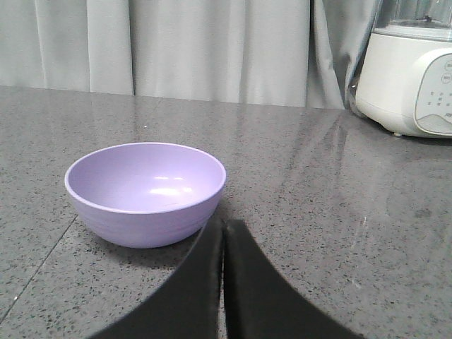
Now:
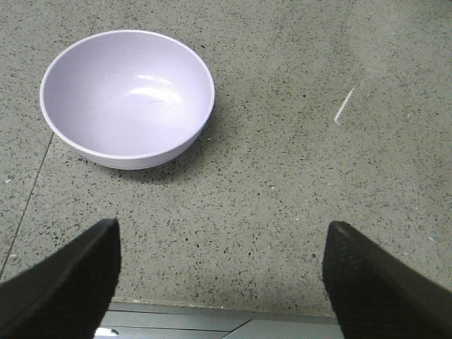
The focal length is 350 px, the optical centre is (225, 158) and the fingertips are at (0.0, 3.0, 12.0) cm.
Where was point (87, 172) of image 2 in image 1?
[95, 261]
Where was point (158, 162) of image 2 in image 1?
[174, 231]
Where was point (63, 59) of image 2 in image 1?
[90, 158]
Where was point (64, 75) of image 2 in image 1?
[89, 170]
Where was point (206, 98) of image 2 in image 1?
[217, 177]
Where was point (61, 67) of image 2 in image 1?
[88, 164]
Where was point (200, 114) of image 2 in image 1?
[212, 187]
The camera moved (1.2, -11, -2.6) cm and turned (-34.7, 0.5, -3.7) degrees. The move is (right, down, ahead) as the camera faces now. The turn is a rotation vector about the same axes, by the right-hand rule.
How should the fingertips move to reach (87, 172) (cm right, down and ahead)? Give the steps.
Match in image 1: (95, 261)
Lens distortion: small
Without the rotation = (95, 261) rotated by (34.7, -0.5, 3.7) degrees = (90, 33)
Parallax in y = 33 - 172 = -139 px
Pixels from centre = 33 - 158 = -125 px
Depth = (focal length * move down - pixels from centre * move ahead) / parallax = (350 * (-11) - (-125) * (-2.6)) / (-139) = (-3850 - 325) / (-139) = -4175 / (-139) = 30.0 cm
Right of the camera: about -11.7 cm
Down from the camera: about 1.2 cm
From the fingertips = (right, down, depth) - fingertips = (-11.7, 1.2, 30.0) - (0.0, 3.0, 12.0) = (-11.7, -1.8, 18.0) cm
Between the fingers? no
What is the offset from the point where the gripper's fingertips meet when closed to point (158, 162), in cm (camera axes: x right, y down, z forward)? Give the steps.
Match in image 1: (174, 231)
Lens distortion: small
Without the rotation = (174, 231) rotated by (34.7, -0.5, 3.7) degrees = (170, 6)
Parallax in y = 6 - 162 = -156 px
Pixels from centre = 6 - 158 = -152 px
Depth = (focal length * move down - pixels from centre * move ahead) / parallax = (350 * (-11) - (-152) * (-2.6)) / (-156) = (-3850 - 395.2) / (-156) = -4245.2 / (-156) = 27.2 cm
Right of the camera = (x - centre x) * depth / focal length = (158 - 225) * 27.2 / 350 = -5.2 cm
Down from the camera = (y - centre y) * depth / focal length = (162 - 158) * 27.2 / 350 = 0.3 cm
From the fingertips = (right, down, depth) - fingertips = (-5.2, 0.3, 27.2) - (0.0, 3.0, 12.0) = (-5.2, -2.7, 15.2) cm
Between the fingers? no
